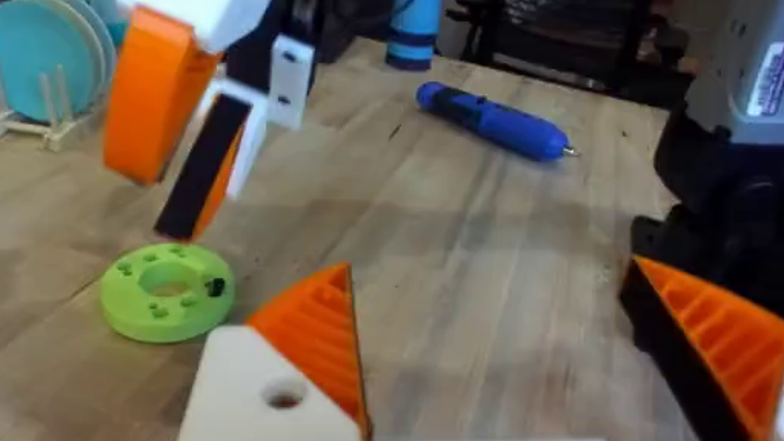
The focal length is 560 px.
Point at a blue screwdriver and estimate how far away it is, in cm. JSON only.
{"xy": [526, 134], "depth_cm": 64.9}
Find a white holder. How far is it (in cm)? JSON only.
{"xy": [0, 120], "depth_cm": 56.1}
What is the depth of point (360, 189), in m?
0.562
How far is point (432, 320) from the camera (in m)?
0.419
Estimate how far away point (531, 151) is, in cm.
65.3
